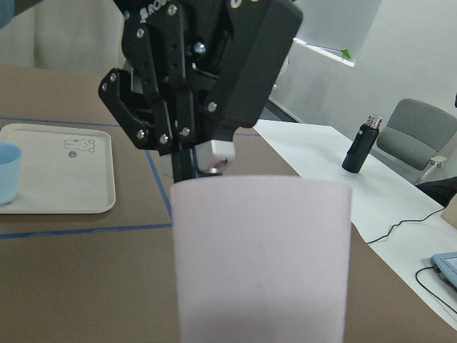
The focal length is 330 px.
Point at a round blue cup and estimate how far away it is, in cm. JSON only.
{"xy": [10, 153], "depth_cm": 54.5}
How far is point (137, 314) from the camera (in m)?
0.435
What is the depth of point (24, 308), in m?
0.403
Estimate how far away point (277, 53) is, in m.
0.170
